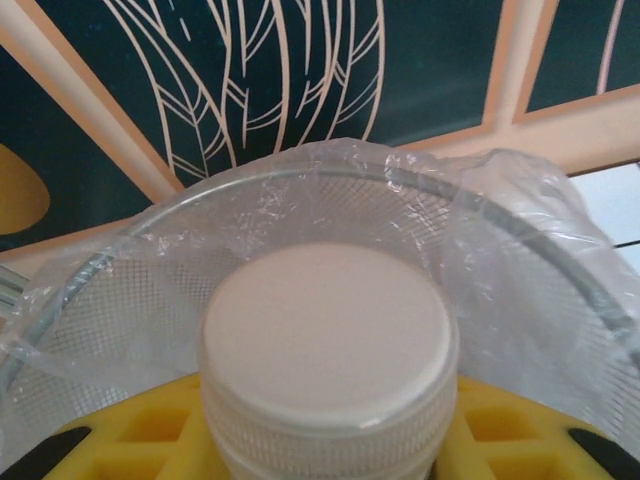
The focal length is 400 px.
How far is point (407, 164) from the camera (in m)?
0.165
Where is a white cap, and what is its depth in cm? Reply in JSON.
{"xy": [330, 352], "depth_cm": 6.0}
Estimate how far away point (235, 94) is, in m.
0.324
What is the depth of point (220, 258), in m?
0.200
